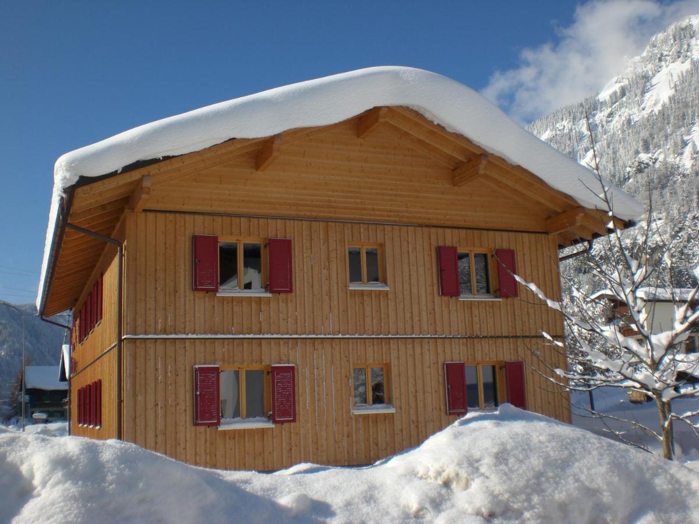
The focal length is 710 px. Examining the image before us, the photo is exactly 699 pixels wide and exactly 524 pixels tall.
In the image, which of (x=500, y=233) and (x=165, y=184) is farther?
(x=500, y=233)

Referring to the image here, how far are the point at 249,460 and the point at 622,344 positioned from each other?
6915 mm

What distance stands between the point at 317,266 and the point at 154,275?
293 centimetres

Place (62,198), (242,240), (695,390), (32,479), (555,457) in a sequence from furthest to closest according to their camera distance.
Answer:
(242,240)
(62,198)
(695,390)
(555,457)
(32,479)

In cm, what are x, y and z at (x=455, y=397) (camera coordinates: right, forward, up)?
(202, 1345, -257)

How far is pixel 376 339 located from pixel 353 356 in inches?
21.4

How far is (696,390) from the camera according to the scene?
6852 mm

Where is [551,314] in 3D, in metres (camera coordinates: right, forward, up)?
(4.27, 14.91, -1.11)

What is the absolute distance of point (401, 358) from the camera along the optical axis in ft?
43.6

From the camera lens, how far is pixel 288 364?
1242 centimetres

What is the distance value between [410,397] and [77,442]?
9354 millimetres

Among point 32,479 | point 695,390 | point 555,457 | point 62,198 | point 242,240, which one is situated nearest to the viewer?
point 32,479

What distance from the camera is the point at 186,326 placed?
1184 cm

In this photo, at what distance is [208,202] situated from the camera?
12.3 metres

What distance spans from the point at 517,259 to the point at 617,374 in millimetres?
7158

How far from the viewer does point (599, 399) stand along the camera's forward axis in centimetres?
2873

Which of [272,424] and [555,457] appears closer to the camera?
[555,457]

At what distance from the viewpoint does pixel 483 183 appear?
14484mm

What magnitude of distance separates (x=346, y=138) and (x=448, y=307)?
384 cm

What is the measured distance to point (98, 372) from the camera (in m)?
15.5

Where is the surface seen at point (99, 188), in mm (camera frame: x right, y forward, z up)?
(-3692, 10461, 1090)

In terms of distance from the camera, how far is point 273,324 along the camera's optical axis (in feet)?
40.9

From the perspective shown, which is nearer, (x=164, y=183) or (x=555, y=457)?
(x=555, y=457)
